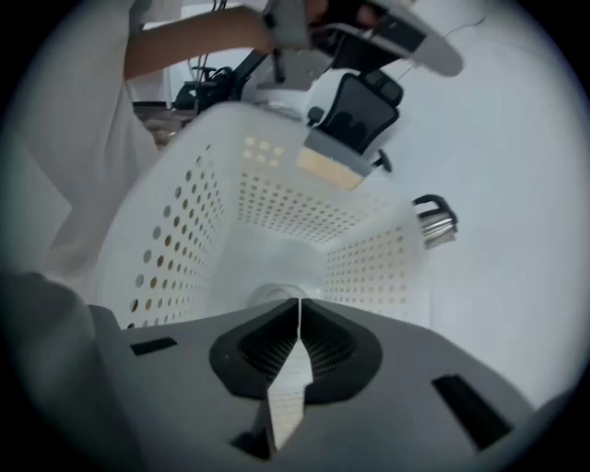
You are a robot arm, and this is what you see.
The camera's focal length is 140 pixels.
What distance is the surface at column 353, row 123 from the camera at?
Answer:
82 cm, roughly.
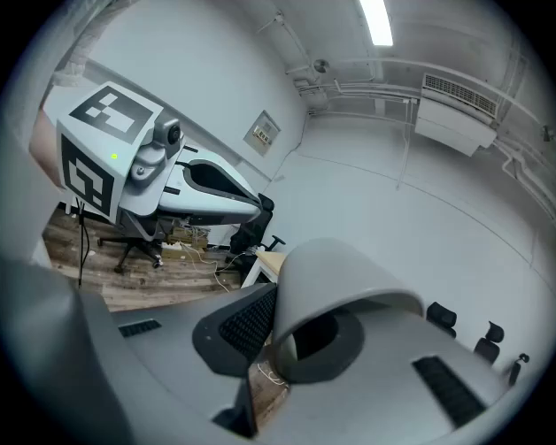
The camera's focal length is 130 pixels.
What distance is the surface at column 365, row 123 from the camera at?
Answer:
158 cm, roughly.
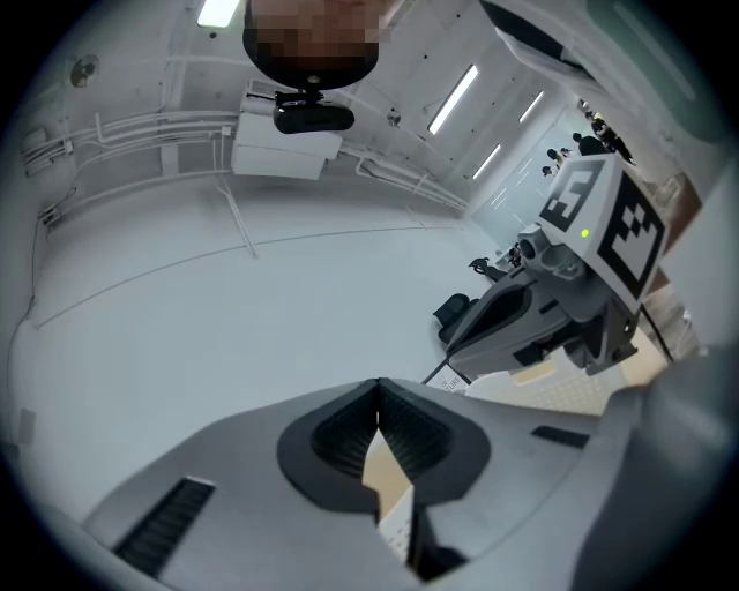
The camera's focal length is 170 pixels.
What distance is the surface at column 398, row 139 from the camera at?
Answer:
260 cm, roughly.
